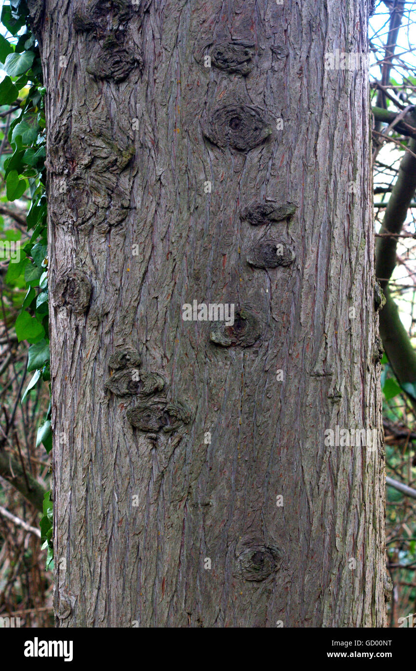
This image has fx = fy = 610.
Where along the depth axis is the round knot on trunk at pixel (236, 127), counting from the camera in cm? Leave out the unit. 91.6
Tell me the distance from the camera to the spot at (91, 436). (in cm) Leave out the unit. 93.7
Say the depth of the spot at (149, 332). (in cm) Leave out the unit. 92.4
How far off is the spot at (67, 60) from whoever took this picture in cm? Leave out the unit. 97.5
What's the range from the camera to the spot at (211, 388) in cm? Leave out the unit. 90.8
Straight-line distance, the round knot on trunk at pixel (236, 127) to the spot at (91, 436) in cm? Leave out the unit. 51.9
